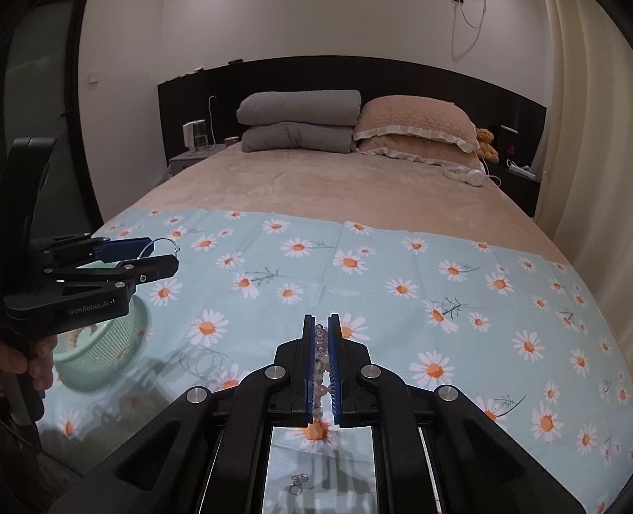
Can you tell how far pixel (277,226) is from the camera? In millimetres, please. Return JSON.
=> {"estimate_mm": 553}
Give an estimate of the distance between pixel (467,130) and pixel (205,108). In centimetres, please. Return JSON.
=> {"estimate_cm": 180.5}
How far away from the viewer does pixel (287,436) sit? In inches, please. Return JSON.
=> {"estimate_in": 8.4}
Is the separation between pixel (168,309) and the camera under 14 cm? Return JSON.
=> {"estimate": false}
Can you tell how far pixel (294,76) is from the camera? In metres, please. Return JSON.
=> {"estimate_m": 1.360}
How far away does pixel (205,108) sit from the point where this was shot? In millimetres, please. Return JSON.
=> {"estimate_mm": 1587}
